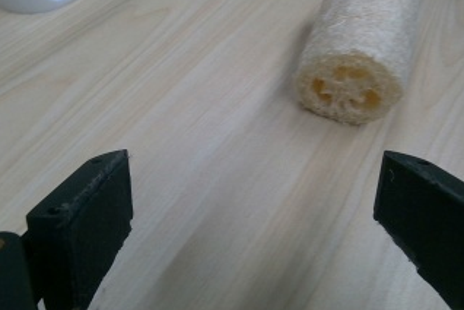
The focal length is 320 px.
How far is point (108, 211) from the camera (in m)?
0.08
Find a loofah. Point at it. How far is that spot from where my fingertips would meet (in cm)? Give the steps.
Where the fingertips would meet: pixel (253, 168), depth ≈ 11.4 cm
Loofah: pixel (355, 53), depth ≈ 12.4 cm
Ahead = object depth - fingertip depth = 12.4 - 11.4 = 1.0 cm
Right of the fingertips ≈ 4.1 cm
Down from the fingertips ≈ -4.5 cm
Straight-line distance = sqrt(ahead^2 + right^2 + down^2) = sqrt(1.0^2 + 4.1^2 + (-4.5)^2) = 6.2 cm
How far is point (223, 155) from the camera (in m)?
0.15
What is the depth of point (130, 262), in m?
0.13
